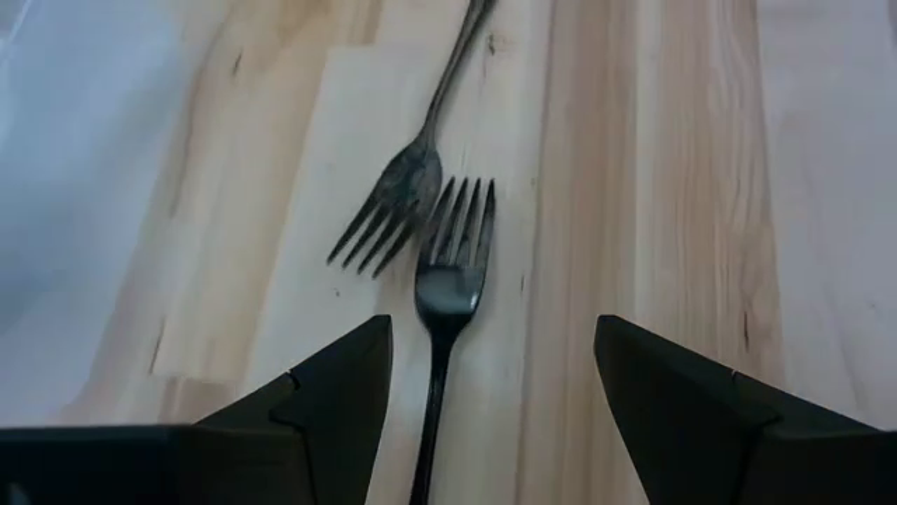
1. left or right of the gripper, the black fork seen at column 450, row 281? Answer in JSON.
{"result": "left"}
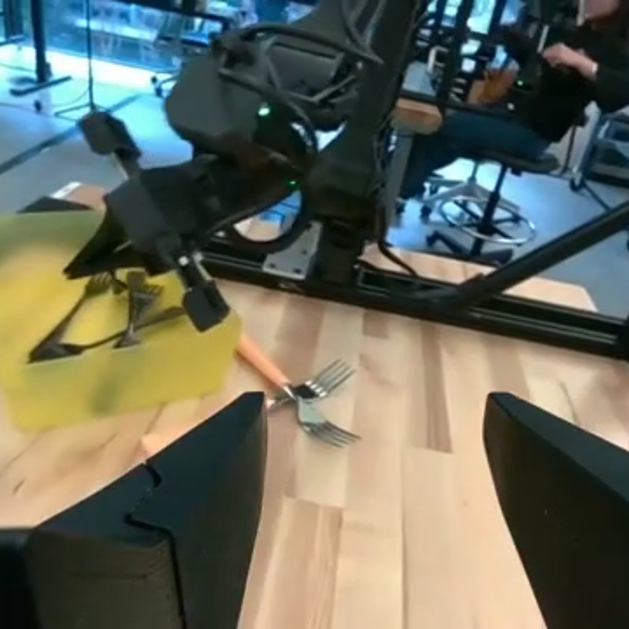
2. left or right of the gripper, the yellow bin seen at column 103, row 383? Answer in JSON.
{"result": "left"}
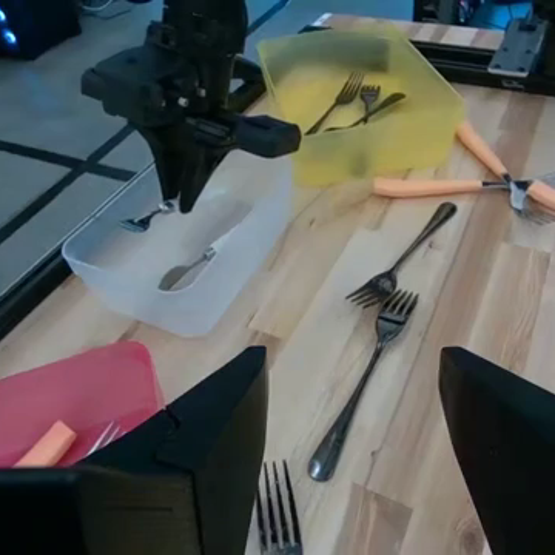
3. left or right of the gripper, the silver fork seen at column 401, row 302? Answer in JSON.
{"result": "right"}
